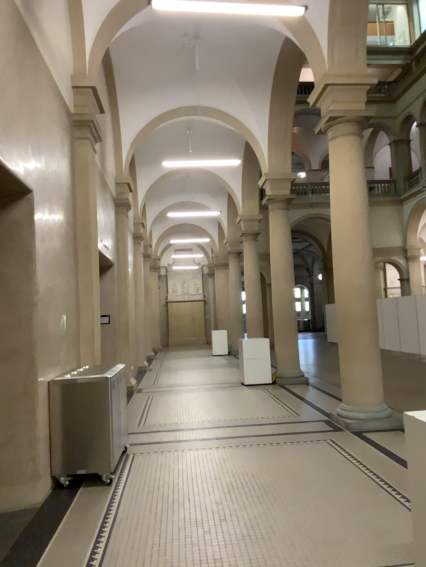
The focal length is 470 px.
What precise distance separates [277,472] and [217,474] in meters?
0.56

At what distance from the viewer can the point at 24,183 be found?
402 centimetres

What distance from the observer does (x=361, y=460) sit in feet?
15.2

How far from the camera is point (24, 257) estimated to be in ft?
13.5

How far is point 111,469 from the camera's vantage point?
14.9ft

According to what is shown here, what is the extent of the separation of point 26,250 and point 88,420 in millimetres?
1681

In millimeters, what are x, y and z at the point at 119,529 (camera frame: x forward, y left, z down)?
(3445, 686, 1809)

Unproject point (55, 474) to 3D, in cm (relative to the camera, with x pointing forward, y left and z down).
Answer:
(433, 145, 177)

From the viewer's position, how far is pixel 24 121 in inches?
154

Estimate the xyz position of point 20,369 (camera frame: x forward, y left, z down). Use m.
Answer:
(4.07, 1.67, 0.76)

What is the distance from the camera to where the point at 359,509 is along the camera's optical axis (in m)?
3.54

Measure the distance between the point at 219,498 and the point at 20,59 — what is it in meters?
3.95

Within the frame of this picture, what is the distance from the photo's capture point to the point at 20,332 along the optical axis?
13.3ft

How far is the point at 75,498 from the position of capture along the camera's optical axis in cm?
403

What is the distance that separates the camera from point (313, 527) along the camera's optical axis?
3305 millimetres
